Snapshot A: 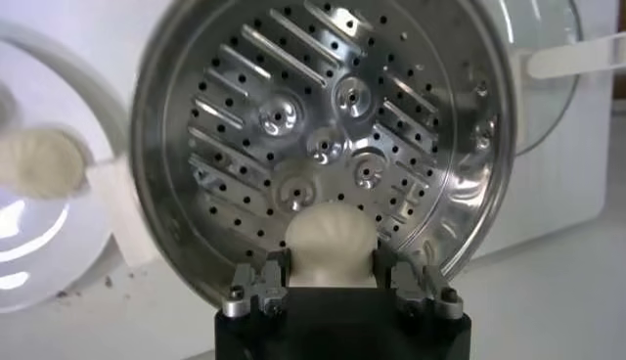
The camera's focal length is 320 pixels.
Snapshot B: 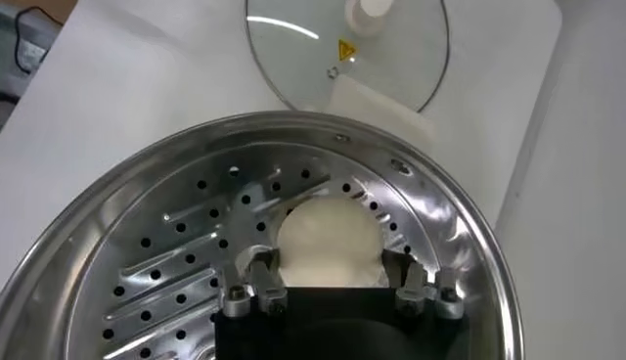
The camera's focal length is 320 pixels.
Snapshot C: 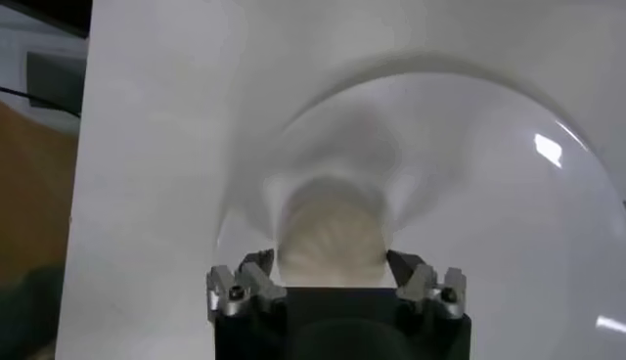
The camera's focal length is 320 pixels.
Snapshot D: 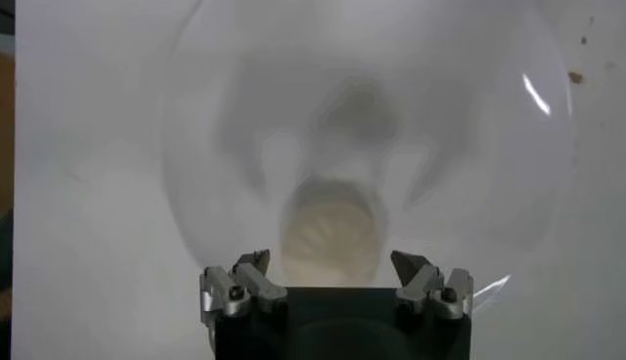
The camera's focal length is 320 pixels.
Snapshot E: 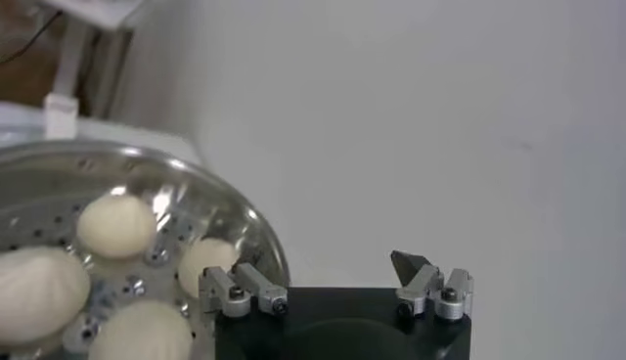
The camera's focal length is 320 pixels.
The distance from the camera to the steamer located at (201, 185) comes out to 0.424 m.
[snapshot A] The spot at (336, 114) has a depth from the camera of 0.301 m.
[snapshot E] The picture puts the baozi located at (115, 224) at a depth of 0.334 m.
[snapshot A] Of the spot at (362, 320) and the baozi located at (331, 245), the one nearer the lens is the spot at (362, 320).
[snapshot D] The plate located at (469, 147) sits 0.269 m from the camera.
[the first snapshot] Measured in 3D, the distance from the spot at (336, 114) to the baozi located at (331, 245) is 0.132 m.
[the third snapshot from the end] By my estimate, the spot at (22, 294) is 0.771 m from the camera.
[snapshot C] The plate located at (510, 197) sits 0.254 m from the camera.
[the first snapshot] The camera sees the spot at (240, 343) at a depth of 0.127 m.
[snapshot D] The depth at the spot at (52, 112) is 0.253 m.
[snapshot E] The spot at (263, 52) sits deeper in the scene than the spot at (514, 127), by 0.387 m.
